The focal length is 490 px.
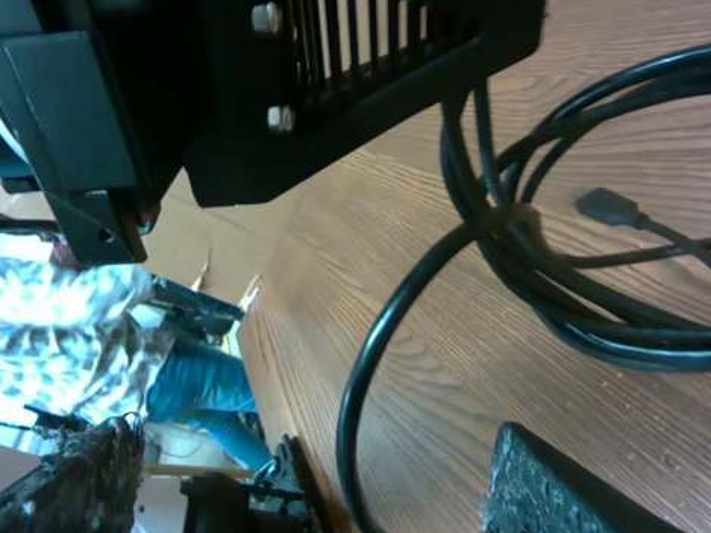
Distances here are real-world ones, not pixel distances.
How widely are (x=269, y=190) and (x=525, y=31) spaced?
6.8 cm

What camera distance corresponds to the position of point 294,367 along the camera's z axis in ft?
2.302

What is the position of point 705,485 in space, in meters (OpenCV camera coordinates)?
(0.178, 0.112, 0.262)

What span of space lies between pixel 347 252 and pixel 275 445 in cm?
28.3

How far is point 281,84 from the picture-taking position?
0.101 meters

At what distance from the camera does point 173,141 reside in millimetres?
99

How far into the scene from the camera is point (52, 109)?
0.076m

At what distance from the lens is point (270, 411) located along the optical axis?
0.715 meters

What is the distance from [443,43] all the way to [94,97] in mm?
75

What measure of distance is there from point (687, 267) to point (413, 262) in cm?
28.0

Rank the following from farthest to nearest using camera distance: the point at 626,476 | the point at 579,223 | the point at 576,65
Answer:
the point at 576,65, the point at 579,223, the point at 626,476

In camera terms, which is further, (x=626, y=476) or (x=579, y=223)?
(x=579, y=223)

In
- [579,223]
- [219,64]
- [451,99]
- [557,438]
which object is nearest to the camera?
[219,64]

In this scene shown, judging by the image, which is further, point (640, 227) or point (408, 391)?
point (408, 391)

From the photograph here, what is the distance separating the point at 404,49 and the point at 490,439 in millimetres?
335

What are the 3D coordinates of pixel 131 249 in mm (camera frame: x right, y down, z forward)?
(-45, -3, 95)

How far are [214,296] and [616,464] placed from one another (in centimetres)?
77.7

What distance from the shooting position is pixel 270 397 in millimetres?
733

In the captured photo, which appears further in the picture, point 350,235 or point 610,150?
point 350,235

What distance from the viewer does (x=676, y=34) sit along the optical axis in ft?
1.252

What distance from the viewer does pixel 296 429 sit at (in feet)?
2.065

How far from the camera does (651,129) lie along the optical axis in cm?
36.9

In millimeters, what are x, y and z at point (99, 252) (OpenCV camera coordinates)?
(-51, -3, 94)
